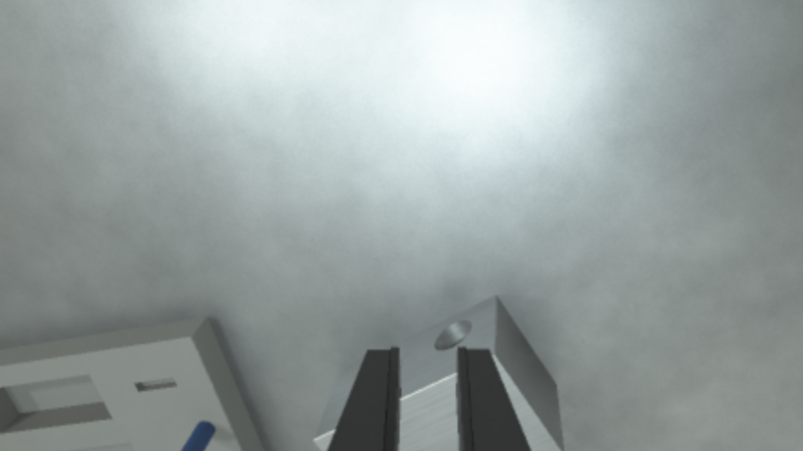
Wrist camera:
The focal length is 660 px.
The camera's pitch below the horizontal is 65°.
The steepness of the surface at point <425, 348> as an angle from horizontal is 89°.
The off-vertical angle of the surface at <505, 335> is 0°.
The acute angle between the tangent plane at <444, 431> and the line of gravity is 90°.
